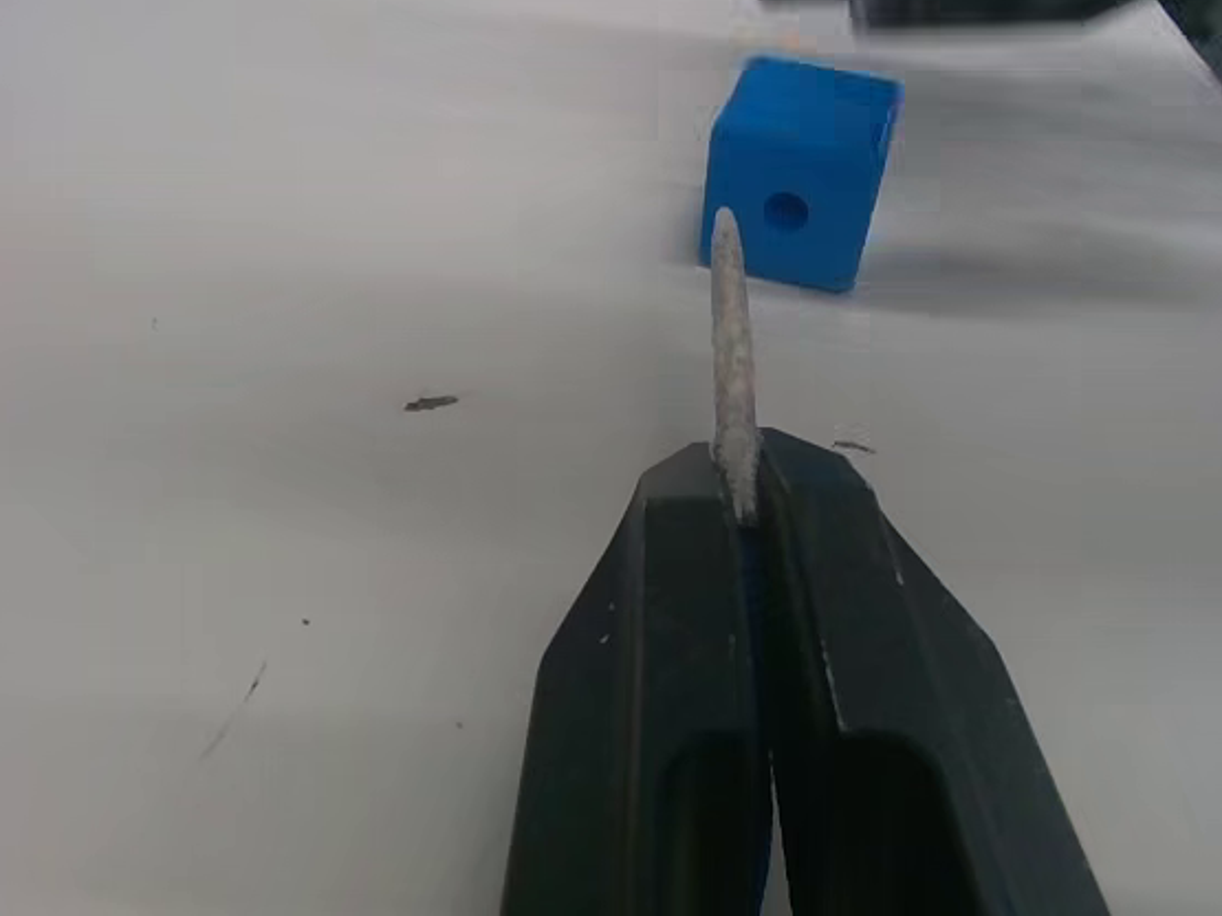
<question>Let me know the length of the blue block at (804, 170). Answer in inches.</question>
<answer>1.6</answer>
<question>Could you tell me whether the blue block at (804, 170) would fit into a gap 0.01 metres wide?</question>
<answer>No.</answer>
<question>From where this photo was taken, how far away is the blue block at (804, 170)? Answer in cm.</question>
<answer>14.1</answer>
